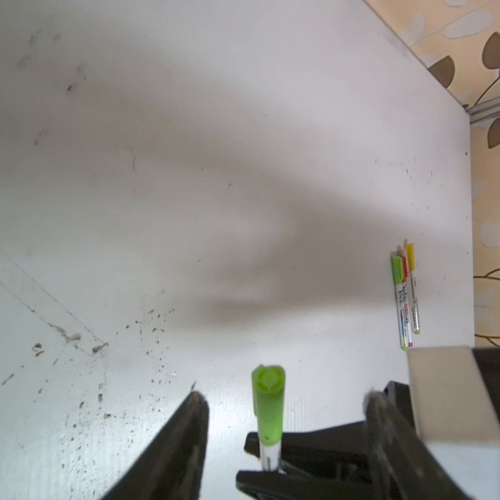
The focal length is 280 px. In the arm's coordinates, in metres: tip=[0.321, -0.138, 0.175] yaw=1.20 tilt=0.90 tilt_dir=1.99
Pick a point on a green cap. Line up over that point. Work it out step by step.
Green cap: at (269, 403)
Spot straight below the gripper: (151, 340)
Offset right in the picture ≈ -0.002 m
Offset up in the picture ≈ -0.001 m
Picture right, in the arm's axes = (cos(yaw), sin(yaw)) = (cos(1.20), sin(1.20)) = (0.362, 0.932)
Picture up, in the arm's axes = (-sin(yaw), cos(yaw)) = (-0.932, 0.362)
Move = offset right × picture right + offset up × picture up = -0.002 × (0.362, 0.932) + (-0.001) × (-0.932, 0.362) = (0.000, -0.002) m
Goal = tip + move = (0.321, -0.138) + (0.000, -0.002) = (0.321, -0.140) m
Distance to move = √(0.000² + (-0.002)²) = 0.002 m
Already lined up (within 0.02 m)? 0.002 < 0.02, so yes
